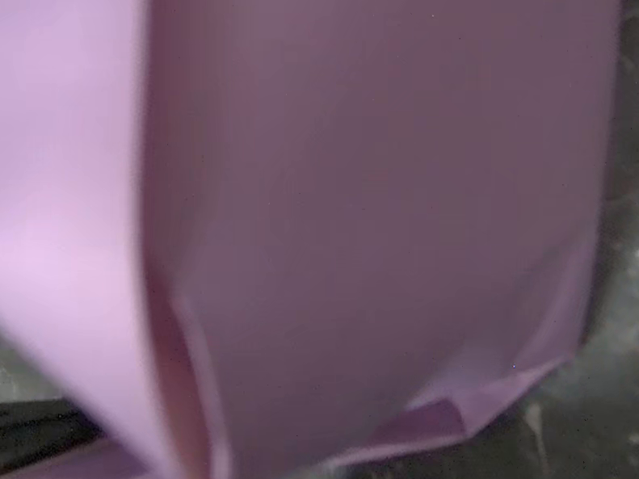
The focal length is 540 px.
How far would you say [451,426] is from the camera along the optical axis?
0.088 meters

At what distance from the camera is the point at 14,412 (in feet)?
0.318

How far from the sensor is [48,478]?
8.9cm

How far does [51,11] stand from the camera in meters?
0.047

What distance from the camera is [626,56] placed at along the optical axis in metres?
0.086

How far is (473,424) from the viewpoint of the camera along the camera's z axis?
0.089 meters

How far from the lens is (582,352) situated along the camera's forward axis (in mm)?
83

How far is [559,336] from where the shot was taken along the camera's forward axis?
79mm
